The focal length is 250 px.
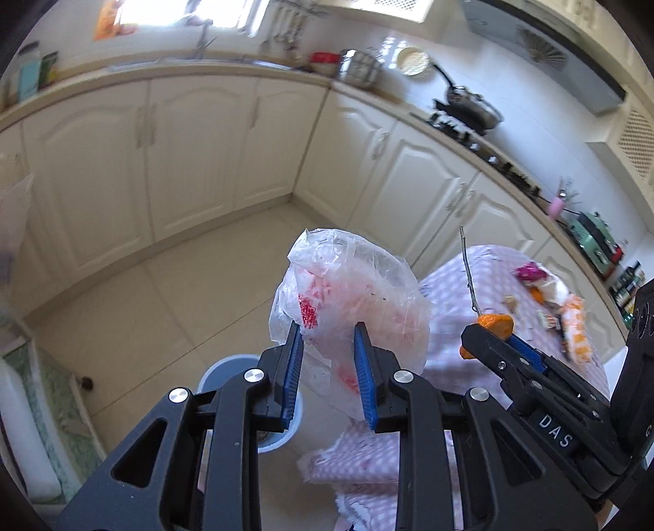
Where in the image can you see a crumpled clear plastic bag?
(348, 302)

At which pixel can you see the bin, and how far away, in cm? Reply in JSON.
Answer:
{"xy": [217, 370], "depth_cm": 52.1}

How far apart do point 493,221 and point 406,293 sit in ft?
3.148

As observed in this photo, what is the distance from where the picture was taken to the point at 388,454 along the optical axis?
0.308 meters

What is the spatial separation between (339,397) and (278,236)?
1.185 m

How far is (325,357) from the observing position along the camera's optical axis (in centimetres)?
12.4

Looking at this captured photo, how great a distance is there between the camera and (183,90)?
0.546m

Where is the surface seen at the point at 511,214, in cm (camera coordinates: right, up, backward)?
(72.3, 20.1, -78.2)

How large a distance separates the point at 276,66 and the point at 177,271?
101.2 cm

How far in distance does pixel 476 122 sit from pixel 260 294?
4.134ft

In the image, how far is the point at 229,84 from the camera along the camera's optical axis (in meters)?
0.654

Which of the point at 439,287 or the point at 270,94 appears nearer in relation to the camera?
the point at 439,287

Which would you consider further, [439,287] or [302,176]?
[302,176]

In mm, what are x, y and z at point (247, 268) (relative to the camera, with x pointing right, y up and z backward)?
(-345, -13, -1067)

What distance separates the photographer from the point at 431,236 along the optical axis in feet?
3.459

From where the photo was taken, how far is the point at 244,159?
0.991 m

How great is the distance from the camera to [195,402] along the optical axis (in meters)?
0.064

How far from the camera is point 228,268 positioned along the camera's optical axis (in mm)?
1028

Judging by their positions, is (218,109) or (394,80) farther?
(394,80)
